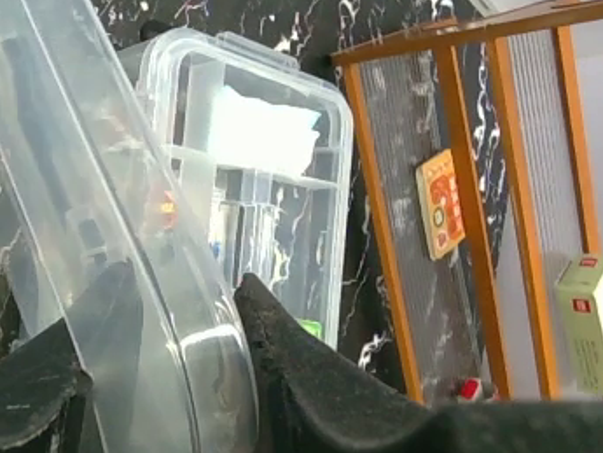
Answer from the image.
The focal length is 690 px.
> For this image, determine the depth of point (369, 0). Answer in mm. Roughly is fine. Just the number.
685
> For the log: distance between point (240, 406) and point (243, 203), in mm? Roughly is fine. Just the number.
270
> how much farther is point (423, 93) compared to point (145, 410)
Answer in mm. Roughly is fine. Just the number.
652
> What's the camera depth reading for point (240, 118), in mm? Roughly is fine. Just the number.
382
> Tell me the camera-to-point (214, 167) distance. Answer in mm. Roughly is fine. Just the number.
359
